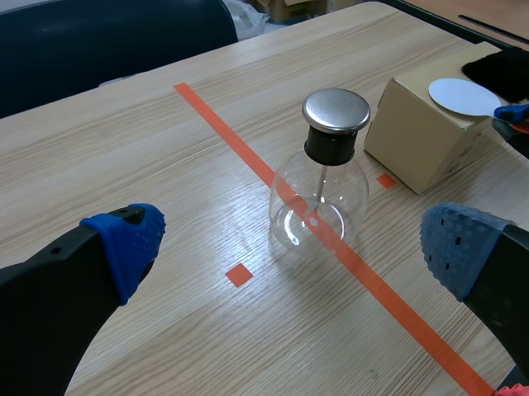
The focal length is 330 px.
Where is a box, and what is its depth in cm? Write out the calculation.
Location: (413, 140)
Edges: (387, 84), (482, 134)
Size in pixels = sqrt((482 - 387)^2 + (134 - 84)^2) = 107 px
Real size: about 11.2 cm
Distance = focal length * real size / size in pixels = 330 * 11.2 / 107 = 34.5 cm
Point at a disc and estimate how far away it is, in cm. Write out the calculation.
Location: (464, 94)
Edges: (429, 84), (495, 109)
Size in pixels = sqrt((495 - 429)^2 + (109 - 84)^2) = 71 px
Real size: about 6.9 cm
Distance = focal length * real size / size in pixels = 330 * 6.9 / 71 = 32.1 cm
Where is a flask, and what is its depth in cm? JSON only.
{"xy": [318, 199], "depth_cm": 27.8}
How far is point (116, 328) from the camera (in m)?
0.282
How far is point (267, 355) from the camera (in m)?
0.273
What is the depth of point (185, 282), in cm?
30.9
